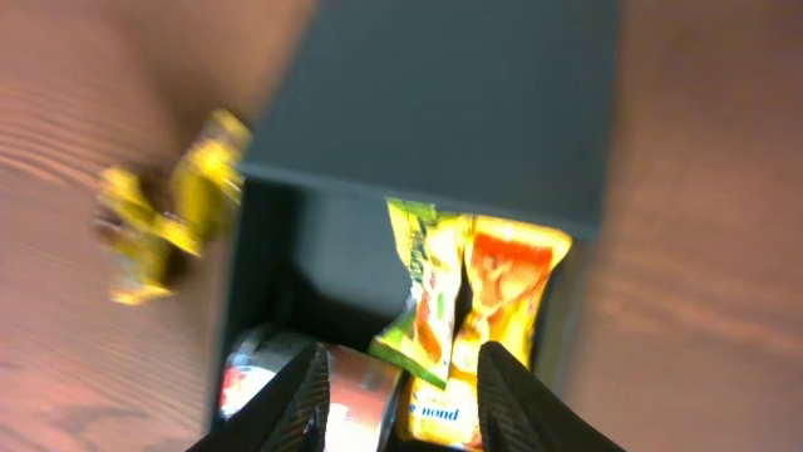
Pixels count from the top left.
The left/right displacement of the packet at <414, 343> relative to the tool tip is one centimetre right.
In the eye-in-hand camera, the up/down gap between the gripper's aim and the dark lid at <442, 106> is four centimetres up.
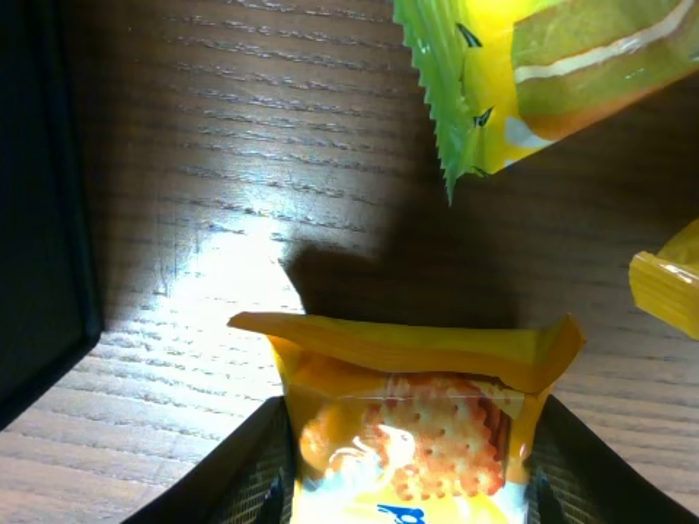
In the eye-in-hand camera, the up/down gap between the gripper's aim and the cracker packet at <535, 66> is seven centimetres up.
